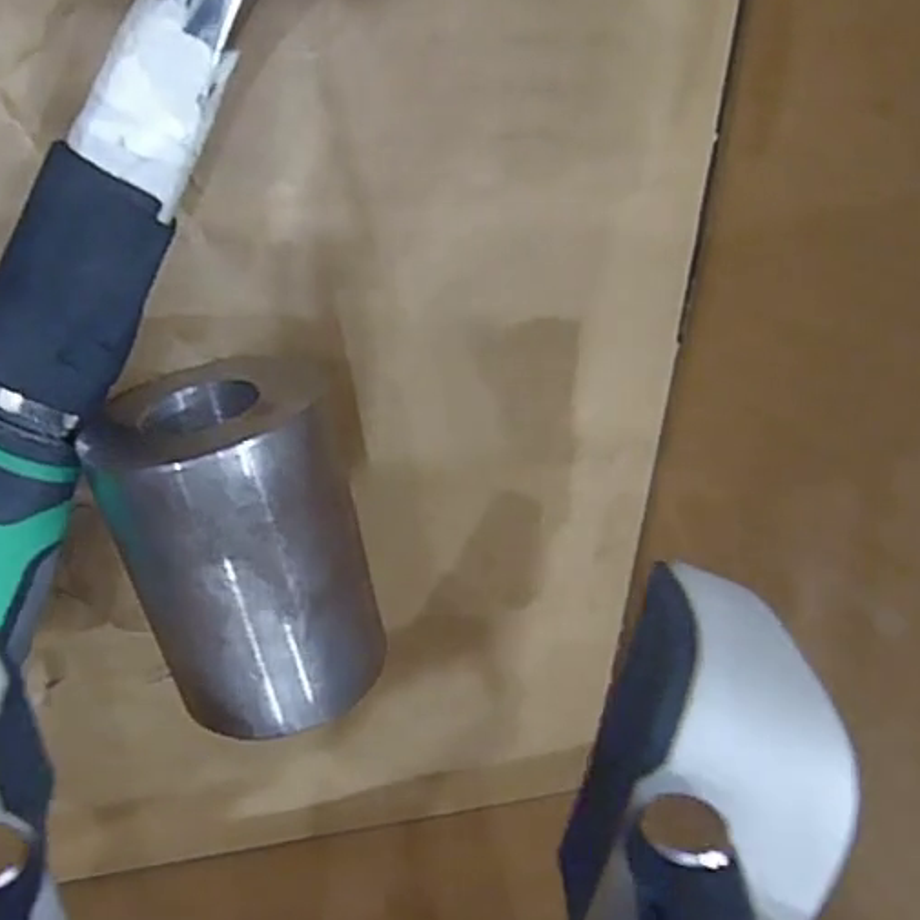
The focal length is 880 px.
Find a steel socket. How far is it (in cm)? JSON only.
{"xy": [239, 549], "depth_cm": 12.9}
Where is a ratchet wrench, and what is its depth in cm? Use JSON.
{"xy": [93, 257], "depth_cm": 11.9}
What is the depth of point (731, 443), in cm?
15.7
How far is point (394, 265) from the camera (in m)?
0.146
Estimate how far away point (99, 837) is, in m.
0.198
